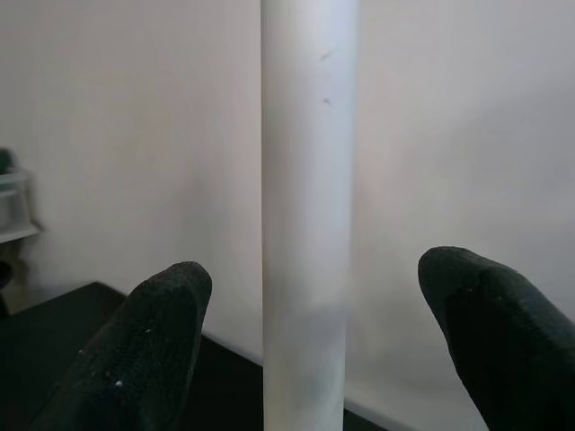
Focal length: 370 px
| farther item, pixel [147, 315] vs the leg @ [310, 224] | the leg @ [310, 224] |
